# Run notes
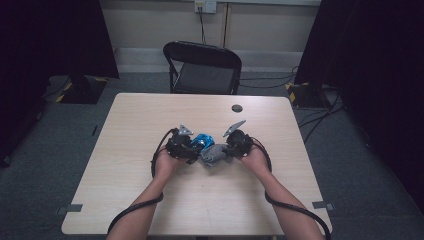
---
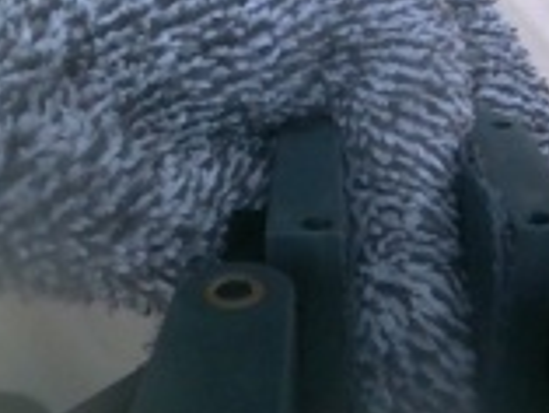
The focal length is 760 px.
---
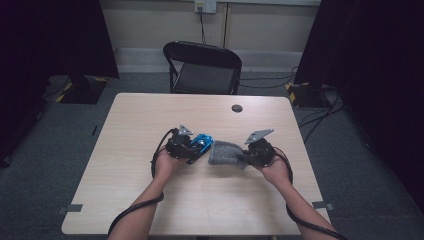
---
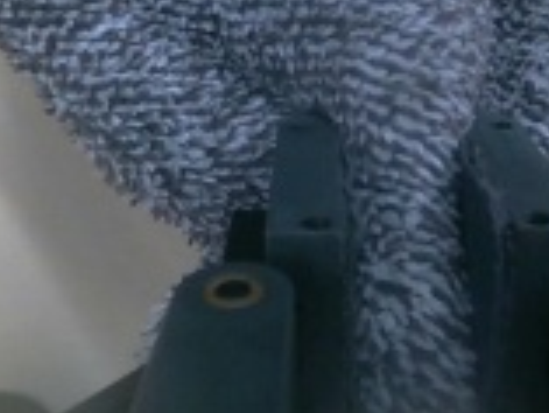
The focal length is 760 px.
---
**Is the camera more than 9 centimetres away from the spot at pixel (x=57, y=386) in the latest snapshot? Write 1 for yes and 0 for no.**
1

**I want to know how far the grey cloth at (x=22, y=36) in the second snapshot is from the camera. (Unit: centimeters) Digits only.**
7.5

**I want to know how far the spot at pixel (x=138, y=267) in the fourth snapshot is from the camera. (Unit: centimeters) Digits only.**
16.4

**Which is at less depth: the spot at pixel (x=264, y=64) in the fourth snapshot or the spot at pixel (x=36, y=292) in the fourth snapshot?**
spot at pixel (x=264, y=64) in the fourth snapshot

